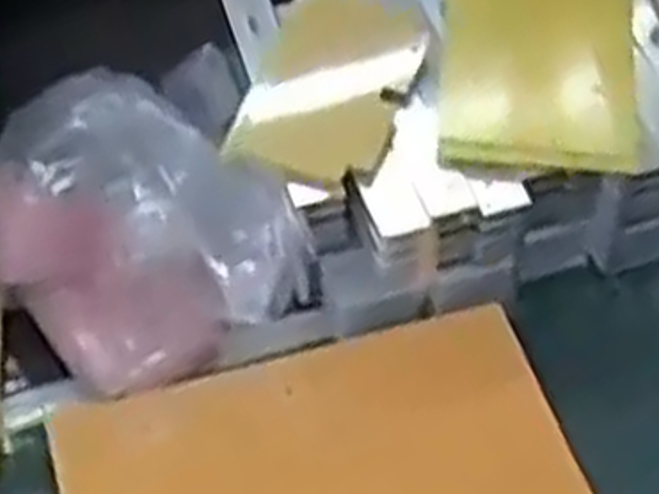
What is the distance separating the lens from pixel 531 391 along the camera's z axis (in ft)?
2.132

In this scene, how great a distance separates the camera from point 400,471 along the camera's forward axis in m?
0.623

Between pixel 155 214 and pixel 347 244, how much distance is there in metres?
0.096

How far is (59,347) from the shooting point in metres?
0.680

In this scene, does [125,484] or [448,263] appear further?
[448,263]

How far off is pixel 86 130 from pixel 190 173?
6.0 centimetres

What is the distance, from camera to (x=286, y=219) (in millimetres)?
619

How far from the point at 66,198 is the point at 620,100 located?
0.278 m

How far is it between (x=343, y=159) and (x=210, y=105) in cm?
10.0

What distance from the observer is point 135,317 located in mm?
647

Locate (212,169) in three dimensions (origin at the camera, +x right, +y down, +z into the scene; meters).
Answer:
(-0.054, -0.036, 0.637)

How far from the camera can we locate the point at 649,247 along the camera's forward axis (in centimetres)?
71.2

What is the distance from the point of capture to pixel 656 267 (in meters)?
0.720

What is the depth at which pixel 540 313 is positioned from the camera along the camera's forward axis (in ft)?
2.272

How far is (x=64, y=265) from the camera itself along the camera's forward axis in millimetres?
666

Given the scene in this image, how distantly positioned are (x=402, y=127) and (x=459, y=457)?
6.57 inches

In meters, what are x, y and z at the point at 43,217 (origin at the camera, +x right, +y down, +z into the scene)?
(-0.136, -0.014, 0.662)

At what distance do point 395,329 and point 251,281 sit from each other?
0.328 feet

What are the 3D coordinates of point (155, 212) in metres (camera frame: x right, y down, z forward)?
(-0.080, -0.016, 0.635)
